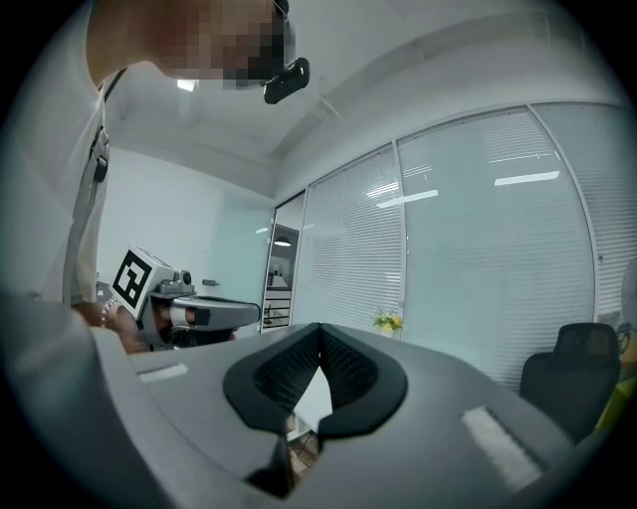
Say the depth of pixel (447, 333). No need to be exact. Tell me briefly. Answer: Pixel (447, 333) lies at roughly 554 mm from the camera.
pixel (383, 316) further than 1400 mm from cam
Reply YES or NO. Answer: NO
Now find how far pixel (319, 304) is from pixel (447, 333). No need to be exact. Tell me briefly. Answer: The vector from pixel (447, 333) to pixel (319, 304) has a length of 942 mm.
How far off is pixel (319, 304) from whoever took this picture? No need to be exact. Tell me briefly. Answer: The distance between the lens and pixel (319, 304) is 1252 mm.
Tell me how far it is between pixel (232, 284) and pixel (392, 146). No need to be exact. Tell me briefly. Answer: Measured in 3D, the distance from pixel (232, 284) to pixel (392, 146) is 2467 mm.
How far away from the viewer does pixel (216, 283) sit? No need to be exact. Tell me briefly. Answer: Looking through the camera, pixel (216, 283) is about 1777 mm away.
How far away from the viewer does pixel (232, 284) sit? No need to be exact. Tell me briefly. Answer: The camera is separated from pixel (232, 284) by 1953 mm.
